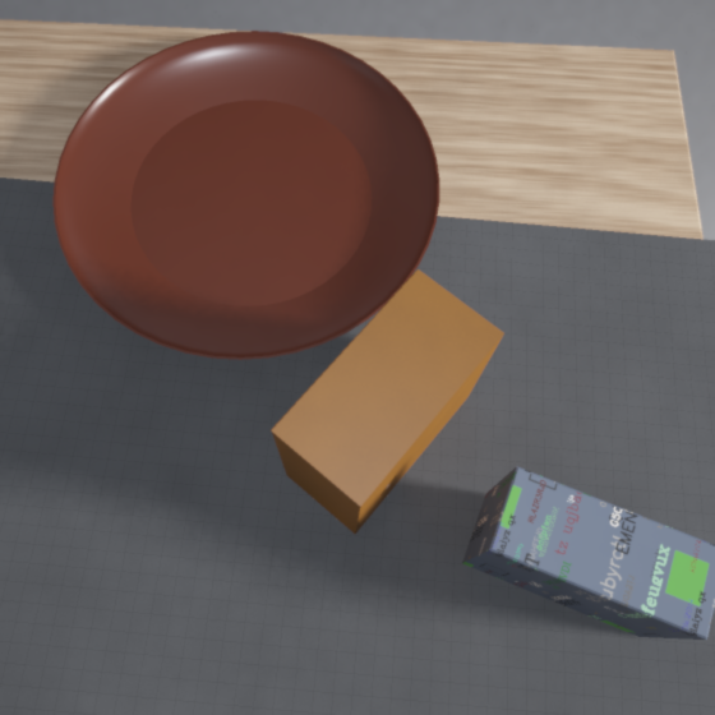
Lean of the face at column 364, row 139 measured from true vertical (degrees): 73°
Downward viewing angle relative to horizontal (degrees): 69°
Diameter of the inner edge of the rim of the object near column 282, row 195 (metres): 0.201 m
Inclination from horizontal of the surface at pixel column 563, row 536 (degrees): 0°
